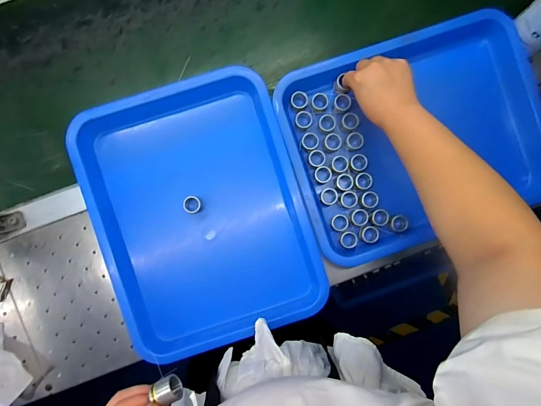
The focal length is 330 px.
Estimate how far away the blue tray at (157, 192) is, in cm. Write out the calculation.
Opposite edges: (157, 89), (238, 341)
Physical size ≈ 39.8 cm
Apparent size = √((238 − 157)² + (341 − 89)²) = 265 px
Depth = focal length × physical size / apparent size = 330 × 39.8 / 265 = 49.6 cm
